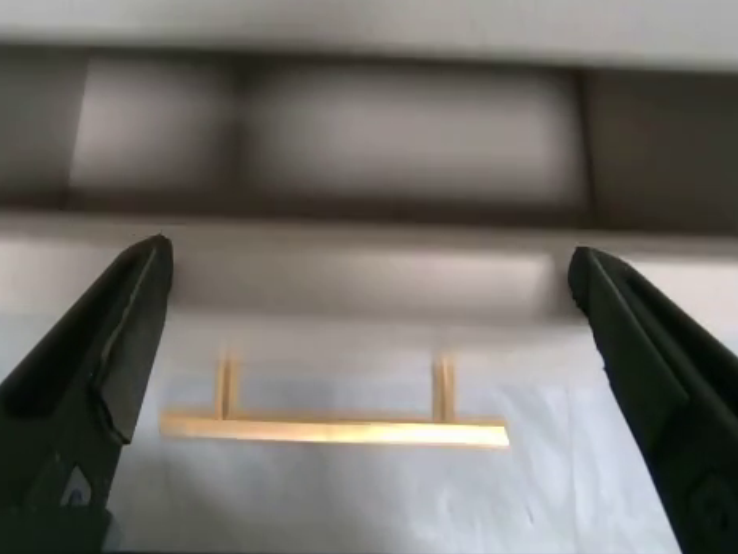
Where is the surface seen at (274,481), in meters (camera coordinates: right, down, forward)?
(-0.107, 0.230, 0.576)

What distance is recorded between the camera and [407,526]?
58.7 cm

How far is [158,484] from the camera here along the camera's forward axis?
568 mm

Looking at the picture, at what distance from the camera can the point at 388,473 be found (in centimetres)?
58.8

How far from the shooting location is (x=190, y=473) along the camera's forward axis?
0.569 m

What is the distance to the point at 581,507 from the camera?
2.008 feet

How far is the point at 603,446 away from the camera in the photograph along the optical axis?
0.621 m

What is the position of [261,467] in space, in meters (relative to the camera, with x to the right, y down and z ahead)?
(-0.121, 0.214, 0.576)

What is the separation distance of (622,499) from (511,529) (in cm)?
14.3

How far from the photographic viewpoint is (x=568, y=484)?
0.610 m

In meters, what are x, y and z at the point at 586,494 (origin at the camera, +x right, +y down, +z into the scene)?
(0.250, 0.252, 0.614)

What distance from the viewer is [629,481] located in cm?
63.0

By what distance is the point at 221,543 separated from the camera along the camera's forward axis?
0.574 metres
